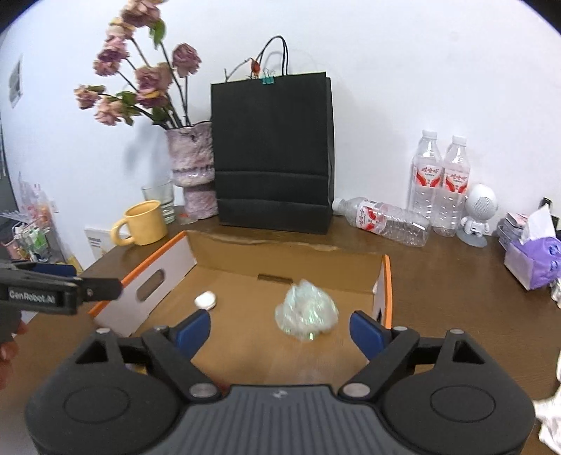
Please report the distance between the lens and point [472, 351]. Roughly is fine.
67 mm
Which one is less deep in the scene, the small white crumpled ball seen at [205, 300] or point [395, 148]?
the small white crumpled ball seen at [205, 300]
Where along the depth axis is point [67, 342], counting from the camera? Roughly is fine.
295 mm
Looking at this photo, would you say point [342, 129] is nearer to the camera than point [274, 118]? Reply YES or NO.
NO
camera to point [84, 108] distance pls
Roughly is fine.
456 mm
